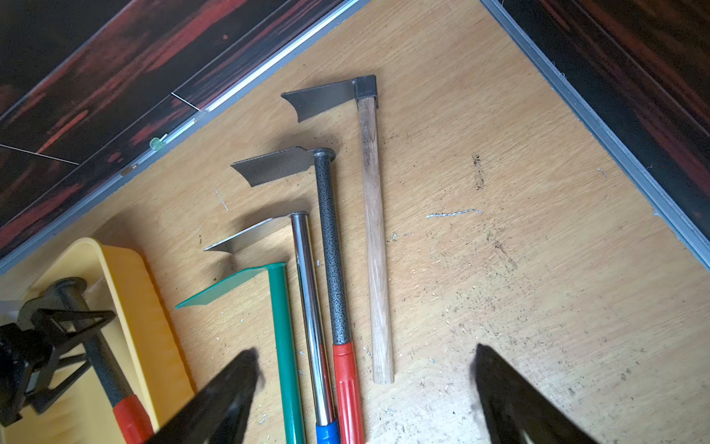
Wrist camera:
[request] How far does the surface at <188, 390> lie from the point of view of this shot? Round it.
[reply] about 35 cm
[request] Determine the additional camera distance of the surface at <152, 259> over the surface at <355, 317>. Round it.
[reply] about 10 cm
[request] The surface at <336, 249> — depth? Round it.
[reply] about 32 cm
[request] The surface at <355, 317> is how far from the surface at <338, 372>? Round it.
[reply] about 6 cm
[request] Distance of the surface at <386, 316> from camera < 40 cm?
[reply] yes
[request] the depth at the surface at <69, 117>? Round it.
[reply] about 38 cm
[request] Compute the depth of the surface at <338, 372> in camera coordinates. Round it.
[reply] about 29 cm
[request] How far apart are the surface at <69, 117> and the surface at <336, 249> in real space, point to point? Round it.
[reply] about 46 cm
